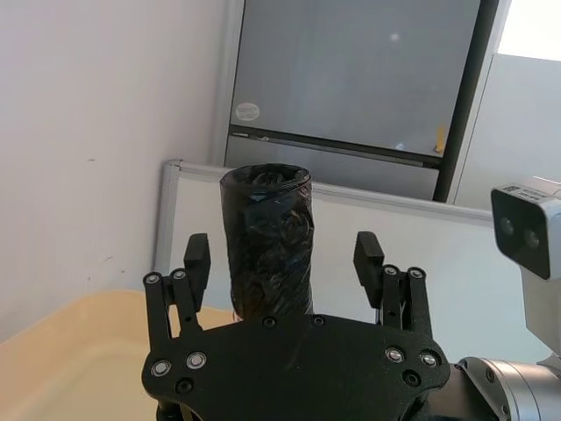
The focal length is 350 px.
Question: Work out how far the grey panel near column 351, row 79 is from the camera's viewpoint. Report lengths in centimetres.
Answer: Around 85.6 centimeters.

Question: Which one is closer up, the surface at column 90, row 54 or the framed white board near column 197, row 202?
Answer: The surface at column 90, row 54, it seems.

Question: The surface at column 75, row 348 nearer to the lens than the surface at column 427, row 122? Reply YES or NO.
Answer: YES

Question: distance from camera to the surface at column 414, row 24? Report lengths in centimetres.
Answer: 81.9 centimeters from the camera.

Question: From the camera, how far is the surface at column 80, row 224? Report lengths in centimetres.
Answer: Somewhere near 47.9 centimeters.

